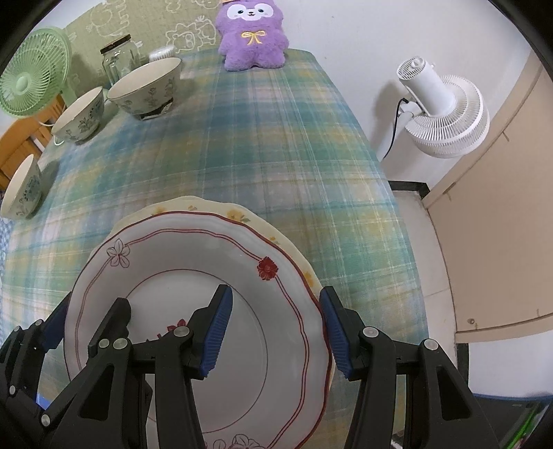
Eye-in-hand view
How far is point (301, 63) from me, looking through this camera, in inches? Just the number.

13.2

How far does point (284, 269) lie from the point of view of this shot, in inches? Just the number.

4.4

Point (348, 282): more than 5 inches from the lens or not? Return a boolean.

true

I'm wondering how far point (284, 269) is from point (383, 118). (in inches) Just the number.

30.3

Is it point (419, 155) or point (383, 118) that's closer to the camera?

point (383, 118)

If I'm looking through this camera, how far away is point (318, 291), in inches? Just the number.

4.3

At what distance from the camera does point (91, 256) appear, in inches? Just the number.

4.3

